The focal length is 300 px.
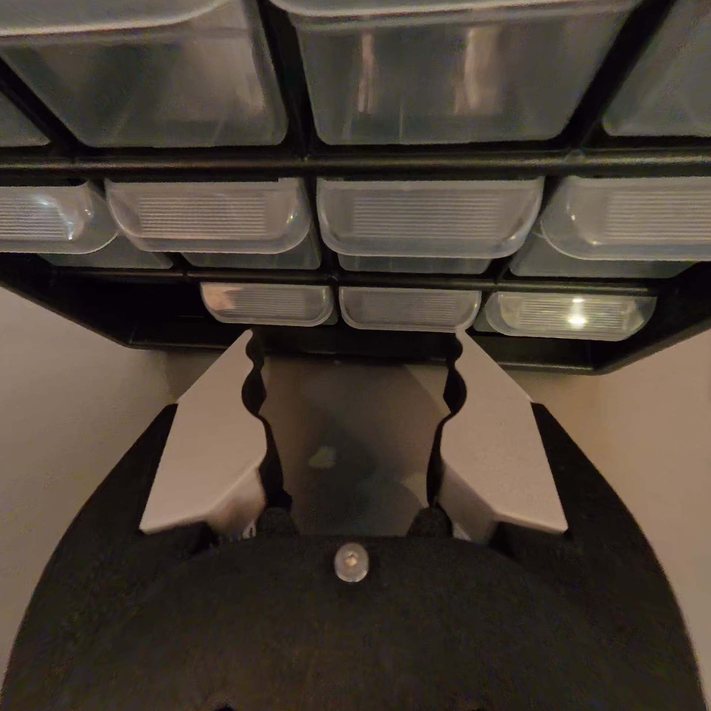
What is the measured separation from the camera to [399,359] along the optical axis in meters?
0.157

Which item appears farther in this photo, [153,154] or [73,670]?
[153,154]

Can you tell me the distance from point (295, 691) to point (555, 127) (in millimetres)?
105

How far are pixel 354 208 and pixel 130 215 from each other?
64 mm

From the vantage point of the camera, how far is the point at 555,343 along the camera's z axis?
14.7 cm

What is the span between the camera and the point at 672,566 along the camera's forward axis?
0.125 meters

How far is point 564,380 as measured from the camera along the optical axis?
0.158 metres

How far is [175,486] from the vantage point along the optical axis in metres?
0.064

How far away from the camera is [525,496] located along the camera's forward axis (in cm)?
6.4

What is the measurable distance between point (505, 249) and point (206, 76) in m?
0.076

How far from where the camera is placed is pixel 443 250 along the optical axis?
0.264 ft

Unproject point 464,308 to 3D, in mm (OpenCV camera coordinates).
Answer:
(43, -18, 118)

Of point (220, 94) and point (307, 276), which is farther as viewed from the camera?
point (307, 276)

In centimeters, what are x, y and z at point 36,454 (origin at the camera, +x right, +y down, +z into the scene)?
(-17.6, 5.5, 16.5)

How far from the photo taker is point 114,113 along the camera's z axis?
67 millimetres

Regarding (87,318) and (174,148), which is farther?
(87,318)

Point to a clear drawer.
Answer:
(265, 303)

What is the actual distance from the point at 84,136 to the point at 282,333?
100 millimetres
